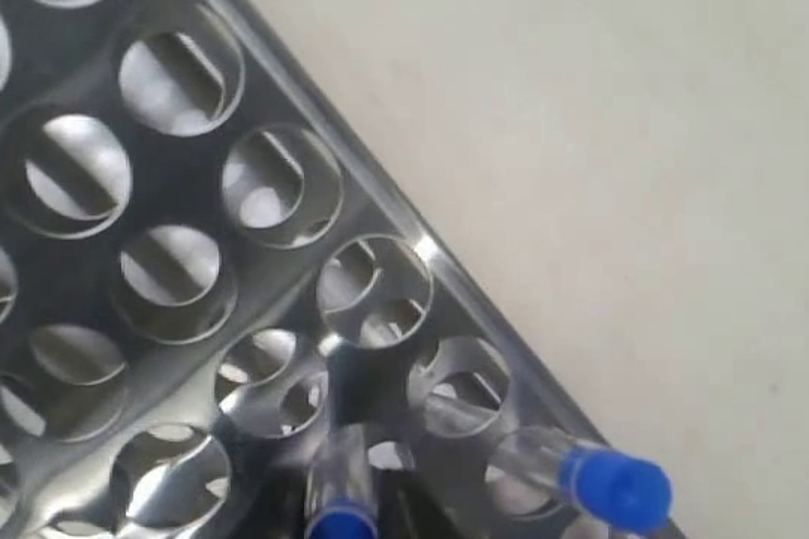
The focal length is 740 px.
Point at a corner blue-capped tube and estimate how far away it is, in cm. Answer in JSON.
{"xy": [616, 487], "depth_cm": 11.8}
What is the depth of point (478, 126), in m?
0.227
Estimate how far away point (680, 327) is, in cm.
25.9
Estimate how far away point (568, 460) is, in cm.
13.0
